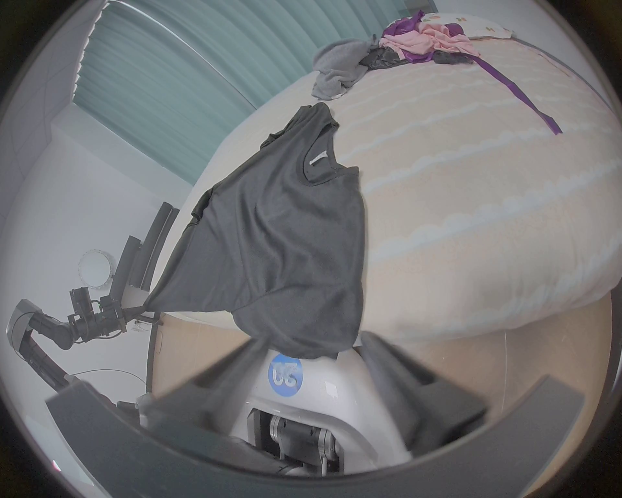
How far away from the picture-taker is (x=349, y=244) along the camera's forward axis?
0.500 feet

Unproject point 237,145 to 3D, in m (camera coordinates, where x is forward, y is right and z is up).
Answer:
(0.671, -0.339, 0.486)

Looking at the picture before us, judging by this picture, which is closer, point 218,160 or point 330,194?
point 330,194

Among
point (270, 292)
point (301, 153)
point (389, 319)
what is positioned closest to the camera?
point (389, 319)

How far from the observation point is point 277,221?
0.225 meters

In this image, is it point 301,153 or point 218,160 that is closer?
point 301,153

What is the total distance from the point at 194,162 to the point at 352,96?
243.0 centimetres

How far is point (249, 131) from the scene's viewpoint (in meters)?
0.682

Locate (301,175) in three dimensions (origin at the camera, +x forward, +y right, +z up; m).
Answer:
(0.243, -0.013, 0.112)

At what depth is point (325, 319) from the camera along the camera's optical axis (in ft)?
0.459

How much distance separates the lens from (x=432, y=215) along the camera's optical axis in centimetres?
12.0

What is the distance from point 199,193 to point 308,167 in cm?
74.1

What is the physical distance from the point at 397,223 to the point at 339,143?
6.85 inches

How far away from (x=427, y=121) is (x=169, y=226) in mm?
2750

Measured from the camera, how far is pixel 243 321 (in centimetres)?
19.6

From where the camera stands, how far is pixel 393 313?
0.386ft

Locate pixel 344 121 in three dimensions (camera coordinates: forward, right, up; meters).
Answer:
(0.252, 0.061, 0.227)

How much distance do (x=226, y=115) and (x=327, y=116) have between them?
5.876 ft

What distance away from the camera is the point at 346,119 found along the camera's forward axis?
0.253 meters

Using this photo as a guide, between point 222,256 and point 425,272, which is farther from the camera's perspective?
point 222,256

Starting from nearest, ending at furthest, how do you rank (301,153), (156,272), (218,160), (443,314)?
1. (443,314)
2. (301,153)
3. (156,272)
4. (218,160)

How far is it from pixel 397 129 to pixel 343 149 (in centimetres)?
8.1

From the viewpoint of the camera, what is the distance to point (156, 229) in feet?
5.711
